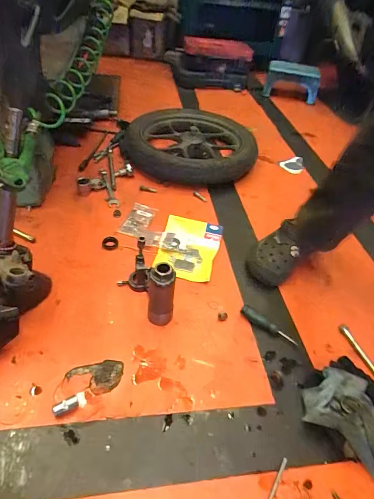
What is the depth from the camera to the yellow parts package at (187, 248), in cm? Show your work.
Opposite edges: (196, 220), (179, 278)
Actual size parallel to the image plane ≈ 15.6 cm
Size in pixels = √((196 - 179)² + (278 - 220)²) = 60 px
Focal length ≈ 330 px
Depth = focal length · actual size / size in pixels = 330 · 15.6 / 60 = 85.8 cm
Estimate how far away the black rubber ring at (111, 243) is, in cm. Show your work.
Opposite edges: (101, 243), (118, 243)
Actual size parallel to the image plane ≈ 4.3 cm
Size in pixels = 118 - 101 = 17 px
Depth = focal length · actual size / size in pixels = 330 · 4.3 / 17 = 83.5 cm
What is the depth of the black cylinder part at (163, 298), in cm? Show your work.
Opposite edges: (163, 262), (158, 326)
Actual size parallel to the image plane ≈ 12.6 cm
Size in pixels = √((163 - 158)² + (326 - 262)²) = 64 px
Depth = focal length · actual size / size in pixels = 330 · 12.6 / 64 = 65.0 cm
